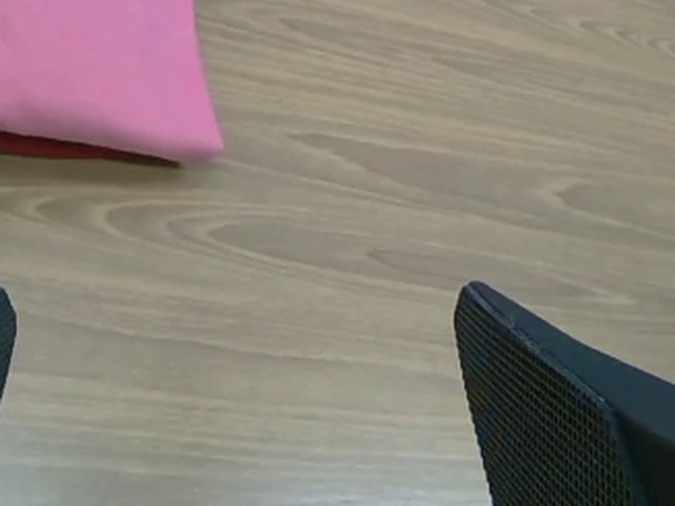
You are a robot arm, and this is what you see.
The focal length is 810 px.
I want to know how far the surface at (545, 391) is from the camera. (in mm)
108 millimeters.
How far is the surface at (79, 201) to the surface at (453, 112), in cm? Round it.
26 centimeters.
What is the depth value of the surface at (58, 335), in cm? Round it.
39 centimeters.
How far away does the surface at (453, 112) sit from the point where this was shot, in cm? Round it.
55 centimeters.
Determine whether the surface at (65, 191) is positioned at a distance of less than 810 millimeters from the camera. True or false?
True.
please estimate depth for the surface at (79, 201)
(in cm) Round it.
42 centimeters.
